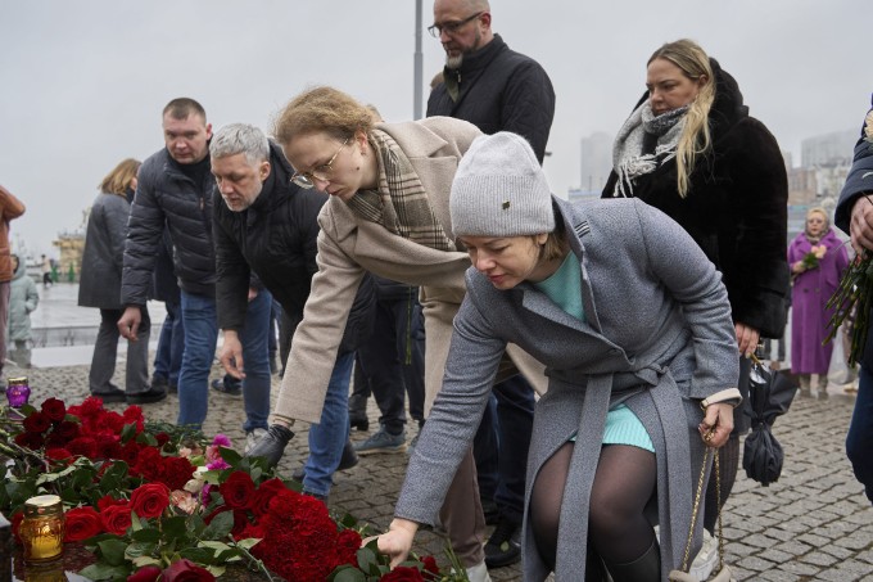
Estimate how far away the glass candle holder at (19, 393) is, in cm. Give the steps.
Opposite edges: (18, 377), (18, 409)
Physical size ≈ 13.2 cm
Size in the image = 409 - 377 = 32 px
Focal length ≈ 940 px
Depth = focal length * physical size / size in the image = 940 * 13.2 / 32 = 387.8 cm
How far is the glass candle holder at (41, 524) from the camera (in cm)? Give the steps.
Opposite edges: (41, 495), (41, 562)
Physical size ≈ 15.3 cm
Size in the image = 562 - 495 = 67 px
Depth = focal length * physical size / size in the image = 940 * 15.3 / 67 = 214.7 cm
